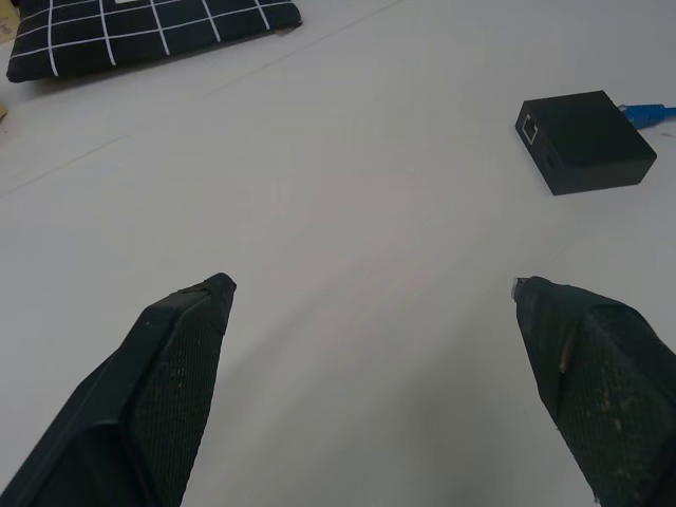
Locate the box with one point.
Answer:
(584, 139)

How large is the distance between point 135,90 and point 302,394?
0.268 m

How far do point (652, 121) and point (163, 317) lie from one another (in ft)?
0.881

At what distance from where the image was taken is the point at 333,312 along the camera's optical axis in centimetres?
18.0

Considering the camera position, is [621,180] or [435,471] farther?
[621,180]

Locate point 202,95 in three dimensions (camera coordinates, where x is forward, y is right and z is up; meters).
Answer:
(0.291, -0.095, 0.112)

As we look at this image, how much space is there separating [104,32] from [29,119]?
91mm

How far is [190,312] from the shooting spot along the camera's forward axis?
0.076 m

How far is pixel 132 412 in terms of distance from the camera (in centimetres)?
5.6

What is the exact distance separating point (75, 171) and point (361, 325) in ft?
0.695

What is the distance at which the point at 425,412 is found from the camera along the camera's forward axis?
134mm

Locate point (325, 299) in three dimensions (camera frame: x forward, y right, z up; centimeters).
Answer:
(18.4, -0.5, -2.0)

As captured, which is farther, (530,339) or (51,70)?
(51,70)

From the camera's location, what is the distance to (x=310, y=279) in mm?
192

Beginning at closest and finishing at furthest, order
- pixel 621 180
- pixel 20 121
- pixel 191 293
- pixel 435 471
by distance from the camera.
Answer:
pixel 191 293
pixel 435 471
pixel 621 180
pixel 20 121

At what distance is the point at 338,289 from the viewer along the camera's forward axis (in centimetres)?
18.7

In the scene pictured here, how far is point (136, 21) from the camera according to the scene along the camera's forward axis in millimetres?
333

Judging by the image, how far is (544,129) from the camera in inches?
8.31
